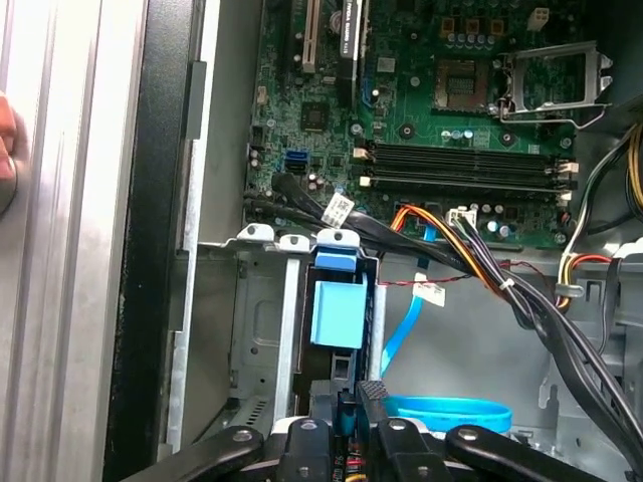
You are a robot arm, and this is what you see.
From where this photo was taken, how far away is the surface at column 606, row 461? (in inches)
9.6

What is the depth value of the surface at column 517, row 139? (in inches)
11.7

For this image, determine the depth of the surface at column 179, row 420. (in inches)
6.1

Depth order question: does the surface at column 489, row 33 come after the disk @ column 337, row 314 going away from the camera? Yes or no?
yes

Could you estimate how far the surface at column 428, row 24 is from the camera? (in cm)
30.5

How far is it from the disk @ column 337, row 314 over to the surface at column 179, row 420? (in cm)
7.5

